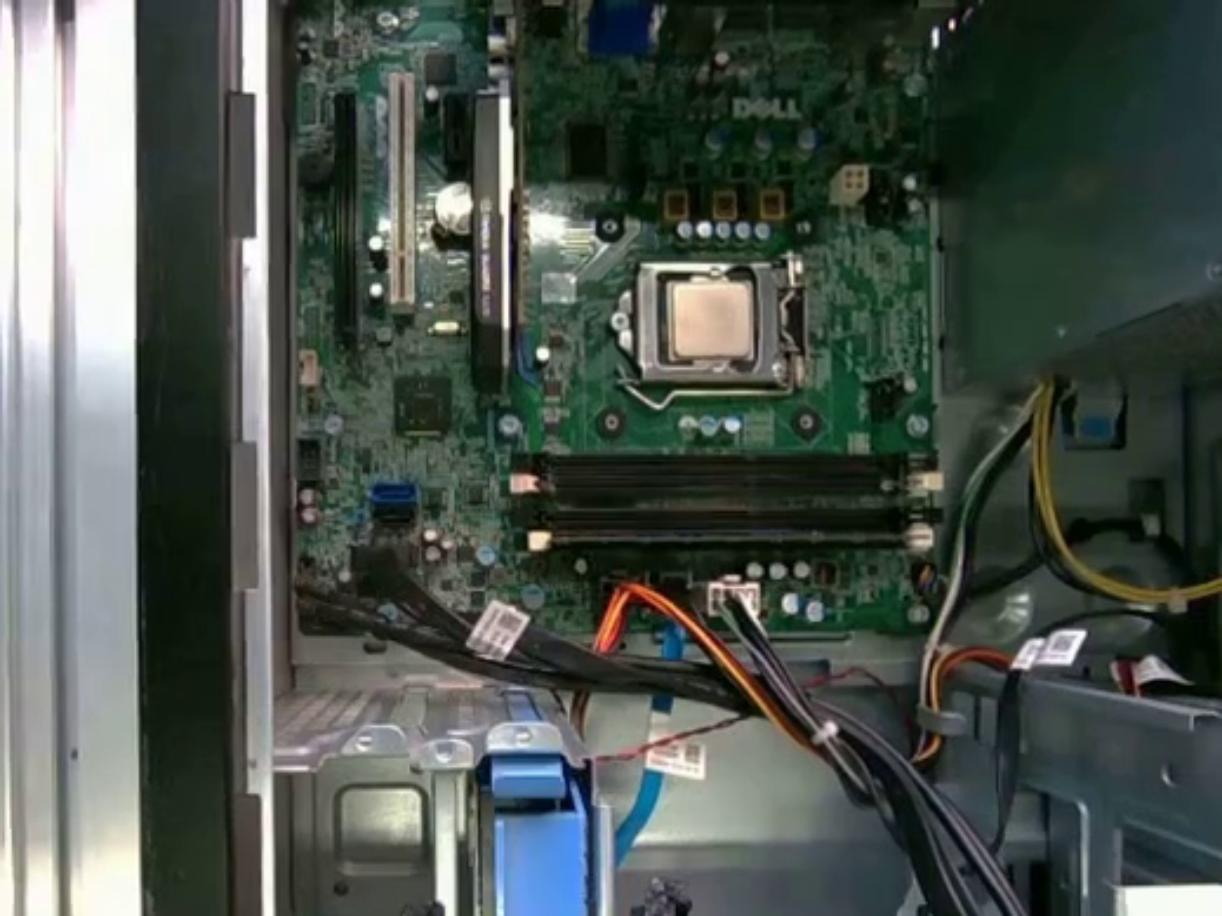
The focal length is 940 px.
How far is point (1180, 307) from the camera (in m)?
0.244
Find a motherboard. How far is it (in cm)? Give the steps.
Location: (618, 257)
Edge pixels: (297, 316), (931, 316)
Apparent size = 931 − 297 = 634 px
Physical size ≈ 24.2 cm
Distance from the camera = focal length × physical size / apparent size = 940 × 24.2 / 634 = 35.9 cm
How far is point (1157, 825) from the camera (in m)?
0.241
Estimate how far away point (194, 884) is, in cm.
19.5
